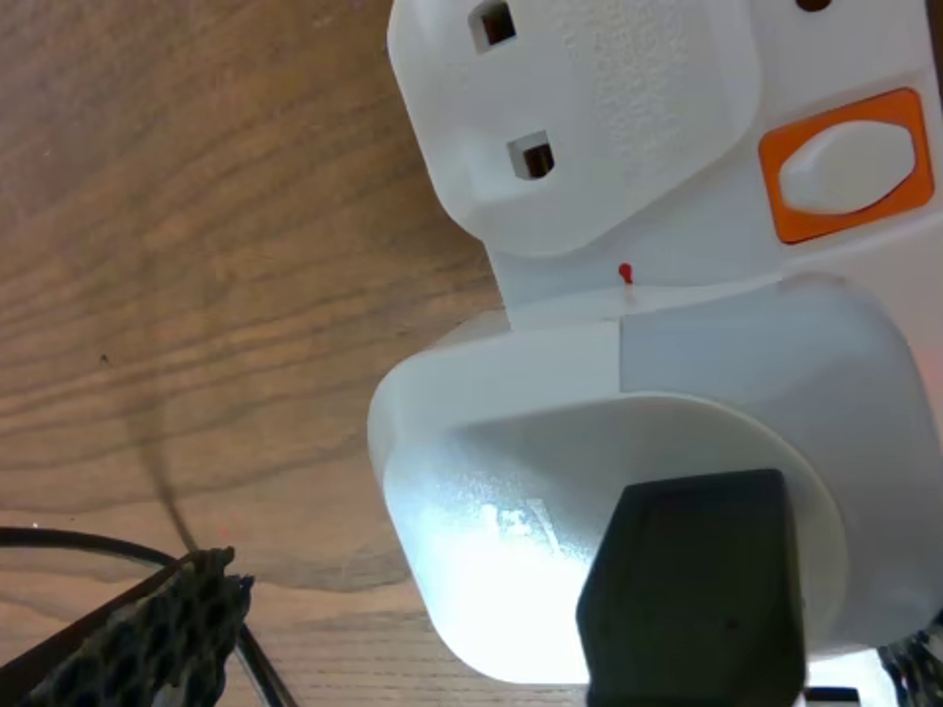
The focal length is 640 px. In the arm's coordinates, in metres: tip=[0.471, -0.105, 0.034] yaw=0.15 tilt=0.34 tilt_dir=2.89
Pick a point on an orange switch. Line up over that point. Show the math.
Orange switch: pixel (841, 126)
Going straight down, the gripper lands at: (523, 584)
Gap right in the image ≈ 0.037 m
Gap up in the image ≈ 0.065 m
Image right, in the arm's axes = (cos(yaw), sin(yaw)) = (cos(0.15), sin(0.15)) = (0.989, 0.149)
Image up, in the arm's axes = (-sin(yaw), cos(yaw)) = (-0.149, 0.989)
Move = gap right · image right + gap up · image up = 0.037 · (0.989, 0.149) + 0.065 · (-0.149, 0.989) = (0.027, 0.070) m
Goal = tip + move = (0.471, -0.105) + (0.027, 0.070) = (0.498, -0.035) m
Distance to move = √(0.027² + 0.070²) = 0.075 m
Lined up before moving (within 0.02 m)? 0.075 ≥ 0.02, so no
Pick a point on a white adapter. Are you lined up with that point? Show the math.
White adapter: pixel (684, 150)
Going straight down, the gripper lands at: (523, 584)
Gap right in the image ≈ 0.017 m
Gap up in the image ≈ 0.062 m
Image right, in the arm's axes = (cos(yaw), sin(yaw)) = (cos(0.15), sin(0.15)) = (0.989, 0.149)
Image up, in the arm's axes = (-sin(yaw), cos(yaw)) = (-0.149, 0.989)
Move = gap right · image right + gap up · image up = 0.017 · (0.989, 0.149) + 0.062 · (-0.149, 0.989) = (0.008, 0.064) m
Goal = tip + move = (0.471, -0.105) + (0.008, 0.064) = (0.479, -0.041) m
Distance to move = √(0.008² + 0.064²) = 0.064 m
Lined up (within 0.02 m)? 0.064 ≥ 0.02, so no
